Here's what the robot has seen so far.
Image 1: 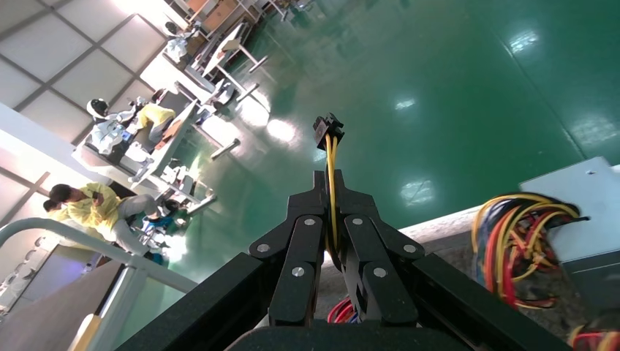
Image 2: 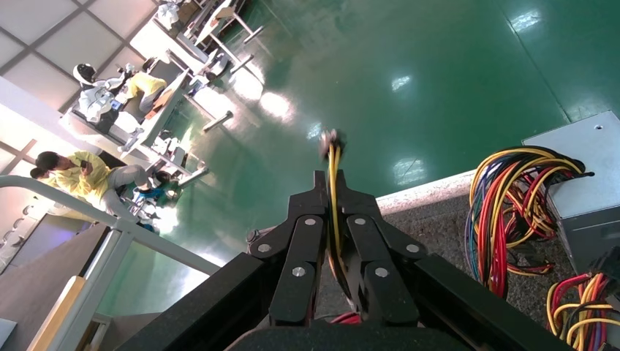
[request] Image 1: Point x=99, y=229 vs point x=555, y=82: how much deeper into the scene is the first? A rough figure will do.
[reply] Something like 84 inches.
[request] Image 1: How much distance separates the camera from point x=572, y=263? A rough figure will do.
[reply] It's about 10 inches away.
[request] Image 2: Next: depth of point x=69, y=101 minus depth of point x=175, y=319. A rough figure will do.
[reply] About 222 inches further away.
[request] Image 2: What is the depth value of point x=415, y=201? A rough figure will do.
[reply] Maybe 17 inches.
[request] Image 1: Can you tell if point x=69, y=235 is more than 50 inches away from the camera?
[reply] Nope
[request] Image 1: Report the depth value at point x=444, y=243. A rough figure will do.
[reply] Looks like 17 inches.
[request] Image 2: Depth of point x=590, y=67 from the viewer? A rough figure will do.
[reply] Estimated at 55 inches.
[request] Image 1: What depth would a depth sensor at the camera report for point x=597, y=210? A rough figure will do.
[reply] It's roughly 10 inches from the lens.
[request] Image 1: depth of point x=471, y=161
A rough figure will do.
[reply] About 65 inches.
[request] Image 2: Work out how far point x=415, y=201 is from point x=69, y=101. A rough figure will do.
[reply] Close to 279 inches.
